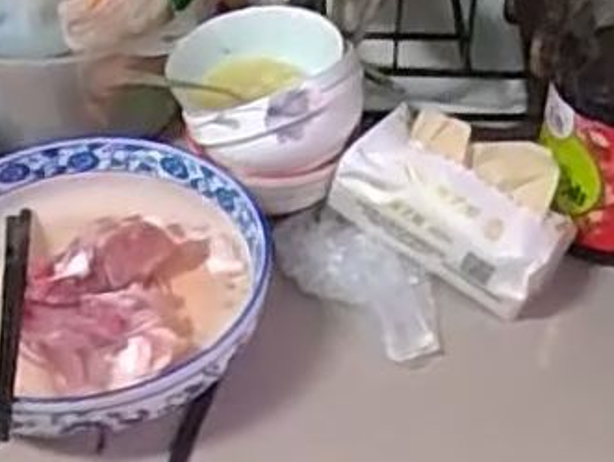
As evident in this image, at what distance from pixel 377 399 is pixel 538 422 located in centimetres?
10.5

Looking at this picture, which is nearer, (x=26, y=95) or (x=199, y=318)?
(x=199, y=318)

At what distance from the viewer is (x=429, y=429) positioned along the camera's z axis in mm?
728

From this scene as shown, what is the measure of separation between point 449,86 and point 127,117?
0.821 ft

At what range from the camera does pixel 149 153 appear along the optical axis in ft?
2.663

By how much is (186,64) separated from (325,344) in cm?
22.6

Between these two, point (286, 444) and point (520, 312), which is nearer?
point (286, 444)

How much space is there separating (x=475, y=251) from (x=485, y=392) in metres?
0.091

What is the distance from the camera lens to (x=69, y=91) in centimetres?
85.1

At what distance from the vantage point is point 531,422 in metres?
0.745

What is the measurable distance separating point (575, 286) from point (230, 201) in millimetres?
255

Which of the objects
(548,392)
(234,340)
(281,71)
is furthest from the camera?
(281,71)

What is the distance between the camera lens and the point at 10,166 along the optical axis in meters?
0.794

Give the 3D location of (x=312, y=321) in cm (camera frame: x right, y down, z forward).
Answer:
(0.4, 6.1, 78.6)

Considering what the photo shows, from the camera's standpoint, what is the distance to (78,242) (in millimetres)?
752

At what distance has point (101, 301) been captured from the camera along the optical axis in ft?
2.376

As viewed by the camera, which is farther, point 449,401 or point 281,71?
point 281,71

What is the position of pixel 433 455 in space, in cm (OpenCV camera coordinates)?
(7.7, 13.6, 71.5)

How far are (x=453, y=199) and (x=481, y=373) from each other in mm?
116

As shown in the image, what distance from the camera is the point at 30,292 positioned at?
722 millimetres

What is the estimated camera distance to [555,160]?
77.7 centimetres

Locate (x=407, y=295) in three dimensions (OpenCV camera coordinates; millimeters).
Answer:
(69, 44, 800)

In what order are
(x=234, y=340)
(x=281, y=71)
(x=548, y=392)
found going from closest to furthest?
1. (x=234, y=340)
2. (x=548, y=392)
3. (x=281, y=71)
